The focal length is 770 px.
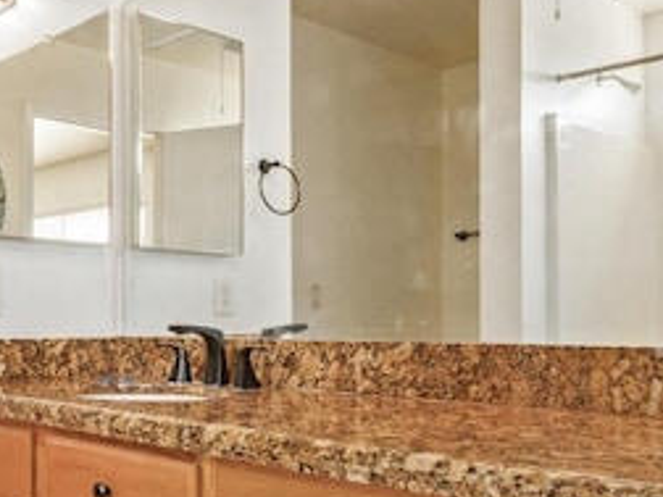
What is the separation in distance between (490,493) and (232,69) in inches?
57.5

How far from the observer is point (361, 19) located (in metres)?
1.73

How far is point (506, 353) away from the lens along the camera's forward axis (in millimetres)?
1418

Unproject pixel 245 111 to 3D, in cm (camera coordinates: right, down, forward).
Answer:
(-23, -34, 196)

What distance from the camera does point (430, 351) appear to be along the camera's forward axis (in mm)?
1521

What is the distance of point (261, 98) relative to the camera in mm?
1926

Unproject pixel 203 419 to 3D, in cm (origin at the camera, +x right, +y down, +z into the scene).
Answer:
(-20, 26, 114)

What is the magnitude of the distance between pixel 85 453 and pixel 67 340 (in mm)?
760

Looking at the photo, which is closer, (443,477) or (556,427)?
(443,477)

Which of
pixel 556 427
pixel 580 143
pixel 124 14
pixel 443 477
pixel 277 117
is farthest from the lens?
pixel 124 14

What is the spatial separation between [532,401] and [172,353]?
107 centimetres

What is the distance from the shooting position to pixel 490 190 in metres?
1.50

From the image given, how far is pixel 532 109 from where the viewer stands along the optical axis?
56.9 inches

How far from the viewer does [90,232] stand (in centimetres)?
209

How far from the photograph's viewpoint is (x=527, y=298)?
4.66 feet

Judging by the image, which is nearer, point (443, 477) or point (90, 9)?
point (443, 477)

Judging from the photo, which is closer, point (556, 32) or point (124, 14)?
point (556, 32)

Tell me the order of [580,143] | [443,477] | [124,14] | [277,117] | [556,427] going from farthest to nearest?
1. [124,14]
2. [277,117]
3. [580,143]
4. [556,427]
5. [443,477]

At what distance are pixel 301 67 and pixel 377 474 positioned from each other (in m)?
1.18

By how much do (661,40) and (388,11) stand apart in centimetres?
59

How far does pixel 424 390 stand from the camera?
4.98 feet

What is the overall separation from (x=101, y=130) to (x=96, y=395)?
907 millimetres

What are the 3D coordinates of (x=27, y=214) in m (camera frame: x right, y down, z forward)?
(-0.79, -0.09, 1.91)
